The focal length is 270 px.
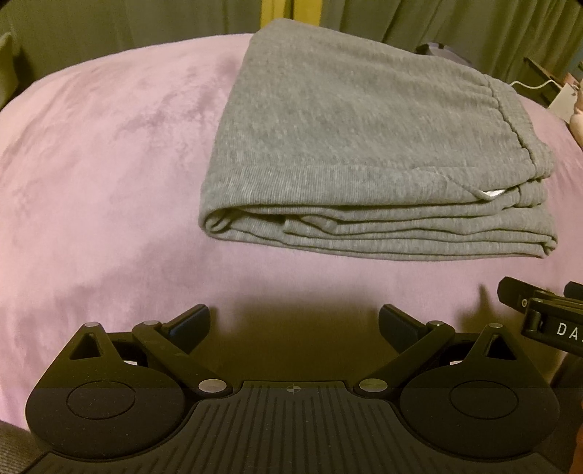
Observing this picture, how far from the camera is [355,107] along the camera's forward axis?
196 millimetres

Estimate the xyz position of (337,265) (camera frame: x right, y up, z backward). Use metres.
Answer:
(0.031, -0.014, -0.190)

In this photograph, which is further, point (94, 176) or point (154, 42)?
point (154, 42)

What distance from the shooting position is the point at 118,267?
0.169 metres

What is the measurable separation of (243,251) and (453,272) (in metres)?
0.165

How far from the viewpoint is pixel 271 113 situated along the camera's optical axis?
18.8cm

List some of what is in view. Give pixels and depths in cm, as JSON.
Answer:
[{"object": "pink plush bedspread", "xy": [109, 164], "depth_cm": 21.1}]

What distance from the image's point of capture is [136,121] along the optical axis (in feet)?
0.773

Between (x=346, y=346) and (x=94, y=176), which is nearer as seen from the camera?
(x=346, y=346)

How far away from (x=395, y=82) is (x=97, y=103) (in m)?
0.362

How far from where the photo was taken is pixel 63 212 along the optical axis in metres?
0.188

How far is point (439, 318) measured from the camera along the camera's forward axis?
17.9cm

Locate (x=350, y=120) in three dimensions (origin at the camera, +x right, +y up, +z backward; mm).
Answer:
(44, 96, -192)

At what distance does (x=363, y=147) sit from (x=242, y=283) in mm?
126

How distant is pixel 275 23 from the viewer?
24.0 centimetres

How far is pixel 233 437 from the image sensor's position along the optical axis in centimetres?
4.6

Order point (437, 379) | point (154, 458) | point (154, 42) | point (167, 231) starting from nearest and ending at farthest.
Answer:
point (154, 458)
point (437, 379)
point (167, 231)
point (154, 42)

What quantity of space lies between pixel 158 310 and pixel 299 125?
160mm
